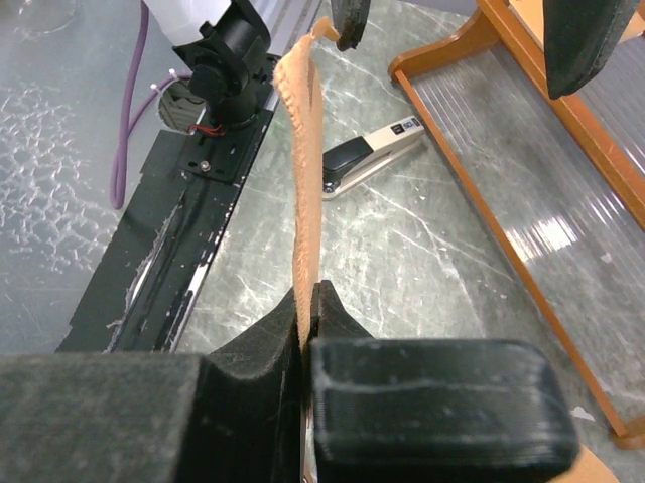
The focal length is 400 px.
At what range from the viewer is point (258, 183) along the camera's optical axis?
1.581ft

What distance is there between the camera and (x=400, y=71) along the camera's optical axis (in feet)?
1.670

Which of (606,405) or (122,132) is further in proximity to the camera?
(122,132)

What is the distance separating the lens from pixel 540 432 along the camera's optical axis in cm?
3.0

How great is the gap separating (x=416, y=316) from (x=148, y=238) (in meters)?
0.313

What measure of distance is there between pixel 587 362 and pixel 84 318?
537 mm

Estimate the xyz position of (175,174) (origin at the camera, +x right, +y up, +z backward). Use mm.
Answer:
(-186, 78, -478)

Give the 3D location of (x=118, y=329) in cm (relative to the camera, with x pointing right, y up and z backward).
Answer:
(-22.4, -9.6, -41.5)

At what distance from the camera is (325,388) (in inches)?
1.28

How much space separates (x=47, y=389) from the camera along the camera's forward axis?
0.104ft

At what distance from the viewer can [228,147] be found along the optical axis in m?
0.488

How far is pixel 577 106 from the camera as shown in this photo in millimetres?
334

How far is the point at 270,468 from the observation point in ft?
0.208

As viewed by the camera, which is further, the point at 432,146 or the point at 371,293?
the point at 432,146

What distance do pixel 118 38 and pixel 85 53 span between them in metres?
0.049

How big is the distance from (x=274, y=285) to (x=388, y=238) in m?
0.140

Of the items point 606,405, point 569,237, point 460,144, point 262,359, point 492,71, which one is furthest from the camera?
point 492,71

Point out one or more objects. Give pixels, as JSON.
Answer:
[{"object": "filter", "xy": [305, 181]}]
